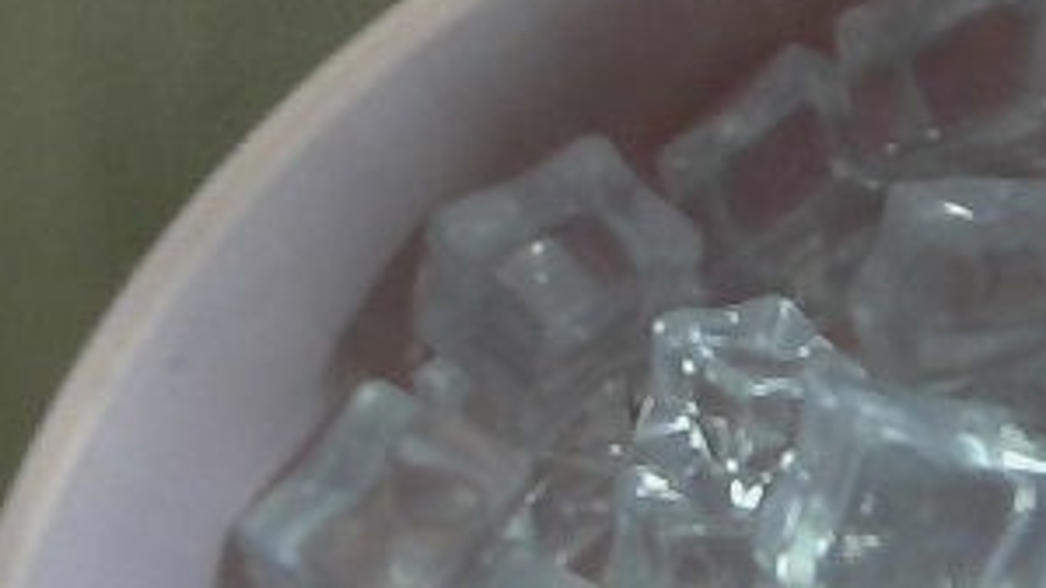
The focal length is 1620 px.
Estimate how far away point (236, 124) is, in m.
0.222
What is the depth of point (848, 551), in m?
0.165
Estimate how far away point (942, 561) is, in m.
0.166
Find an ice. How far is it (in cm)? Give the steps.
Location: (977, 285)
Edges: (974, 180), (974, 397)
Apparent span = 397 - 180 = 217 px
Physical span ~ 2.3 cm
Distance from the camera = focal length * physical span / apparent span = 1620 * 2.3 / 217 = 17.2 cm
